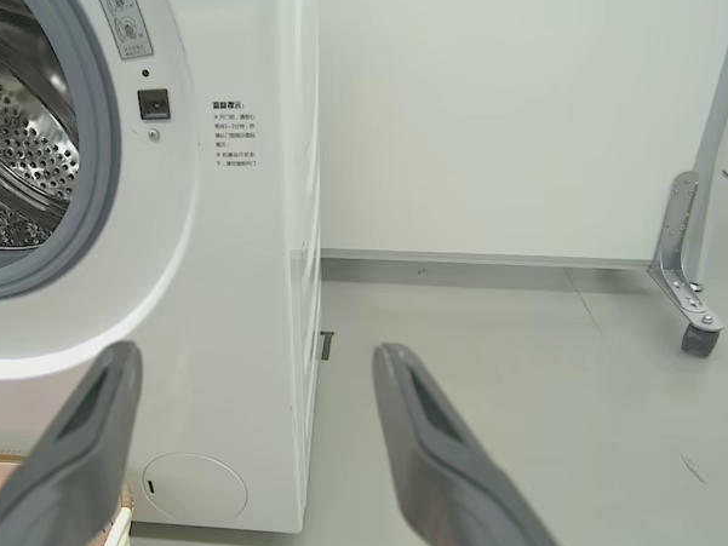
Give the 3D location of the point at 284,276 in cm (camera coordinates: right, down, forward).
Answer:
(-6.2, 0.2, 45.5)

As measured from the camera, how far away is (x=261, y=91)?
1.307 ft

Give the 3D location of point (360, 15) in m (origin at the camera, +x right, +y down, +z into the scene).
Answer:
(-0.014, -0.369, 0.928)

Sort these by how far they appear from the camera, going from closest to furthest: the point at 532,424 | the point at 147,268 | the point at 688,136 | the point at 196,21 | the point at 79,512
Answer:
the point at 79,512
the point at 196,21
the point at 147,268
the point at 532,424
the point at 688,136

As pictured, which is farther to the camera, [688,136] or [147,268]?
[688,136]

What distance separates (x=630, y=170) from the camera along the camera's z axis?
103.3cm

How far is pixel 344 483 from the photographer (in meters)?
0.70

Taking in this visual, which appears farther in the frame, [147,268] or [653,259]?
[653,259]

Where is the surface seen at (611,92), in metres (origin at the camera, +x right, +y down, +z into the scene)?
(0.340, -0.253, 0.978)

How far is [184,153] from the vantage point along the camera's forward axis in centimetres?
42.8

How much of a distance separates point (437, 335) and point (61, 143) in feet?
2.12

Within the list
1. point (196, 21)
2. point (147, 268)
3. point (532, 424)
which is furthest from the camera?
point (532, 424)

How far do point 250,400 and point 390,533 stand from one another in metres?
0.25

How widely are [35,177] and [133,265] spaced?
49.8cm

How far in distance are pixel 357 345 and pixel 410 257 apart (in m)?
0.22

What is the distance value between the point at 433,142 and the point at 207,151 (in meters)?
0.65

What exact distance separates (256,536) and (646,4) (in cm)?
85.4

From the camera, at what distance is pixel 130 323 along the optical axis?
0.47 meters

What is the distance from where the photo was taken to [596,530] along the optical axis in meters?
0.67

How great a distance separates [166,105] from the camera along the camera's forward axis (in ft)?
1.36

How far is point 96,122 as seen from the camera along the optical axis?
0.41 m

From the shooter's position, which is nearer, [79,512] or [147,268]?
[79,512]

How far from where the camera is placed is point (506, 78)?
0.97 meters
